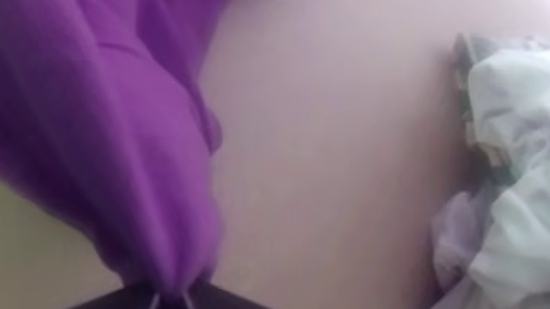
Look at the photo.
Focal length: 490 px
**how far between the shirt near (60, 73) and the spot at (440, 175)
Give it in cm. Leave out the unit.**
28.5

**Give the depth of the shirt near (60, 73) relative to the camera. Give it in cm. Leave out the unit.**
11.3

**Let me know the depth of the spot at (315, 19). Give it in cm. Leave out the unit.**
32.8

